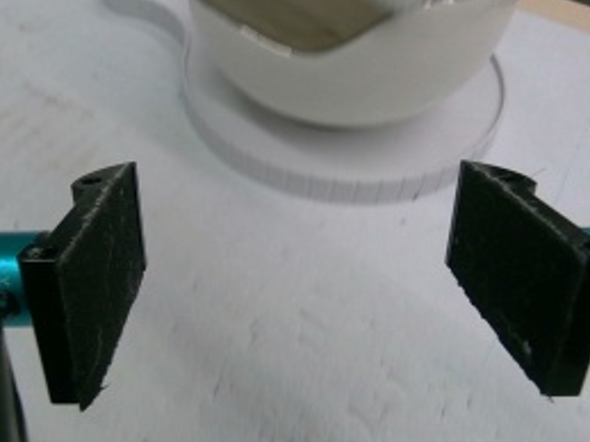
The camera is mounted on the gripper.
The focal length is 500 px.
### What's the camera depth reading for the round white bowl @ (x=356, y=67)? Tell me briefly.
It's roughly 17.2 cm from the lens.

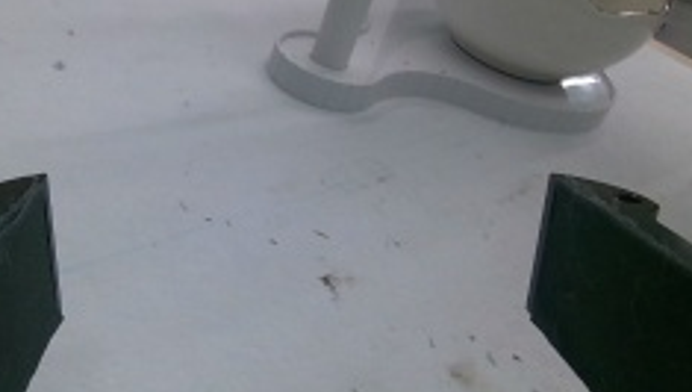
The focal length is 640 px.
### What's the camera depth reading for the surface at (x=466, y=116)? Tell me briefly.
It's roughly 36.4 cm from the lens.

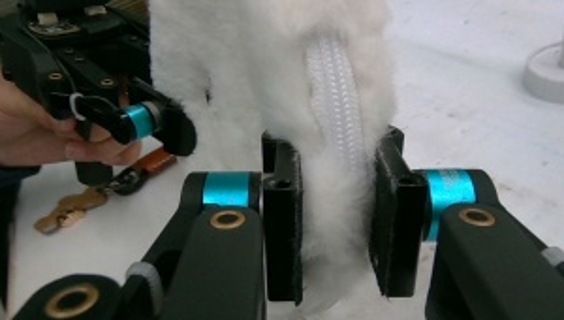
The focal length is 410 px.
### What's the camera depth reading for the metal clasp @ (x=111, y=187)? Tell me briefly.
It's roughly 31.0 cm from the lens.

